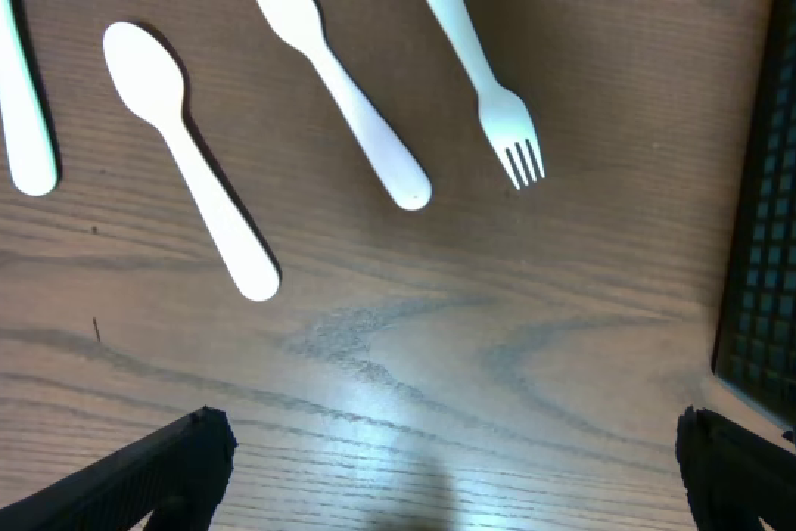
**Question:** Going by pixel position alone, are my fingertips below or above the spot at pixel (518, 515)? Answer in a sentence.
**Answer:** The fingertips appear above the spot at pixel (518, 515) in the camera image.

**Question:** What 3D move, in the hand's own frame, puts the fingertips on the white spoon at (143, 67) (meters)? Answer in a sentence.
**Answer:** In the end effector's own frame, reaching the white spoon at (143, 67) takes a move of 0.165 m left, 0.056 m up and 0.205 m forward.

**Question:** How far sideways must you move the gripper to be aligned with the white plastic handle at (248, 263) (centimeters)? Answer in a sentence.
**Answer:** Compared with the fingertips, the white plastic handle at (248, 263) sits off to the side by 11.1 cm left.

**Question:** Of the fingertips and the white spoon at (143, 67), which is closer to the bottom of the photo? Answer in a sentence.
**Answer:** The fingertips are nearer the bottom of the photo than the white spoon at (143, 67).

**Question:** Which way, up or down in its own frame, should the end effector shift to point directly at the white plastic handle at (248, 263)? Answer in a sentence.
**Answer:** To aim directly at the white plastic handle at (248, 263), the end effector must shift, in its own frame, down.

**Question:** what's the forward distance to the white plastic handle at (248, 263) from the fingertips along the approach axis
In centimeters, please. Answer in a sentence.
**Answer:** The remaining forward travel before the fingers are even with the white plastic handle at (248, 263) is 16.5 cm.

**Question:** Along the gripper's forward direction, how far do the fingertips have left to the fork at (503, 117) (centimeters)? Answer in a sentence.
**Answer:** The fork at (503, 117) lies ahead of the gripper tips, along the gripper axis, by 19.9 cm.

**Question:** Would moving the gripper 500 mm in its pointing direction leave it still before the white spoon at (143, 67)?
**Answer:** no

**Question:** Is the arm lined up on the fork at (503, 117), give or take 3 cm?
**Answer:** no

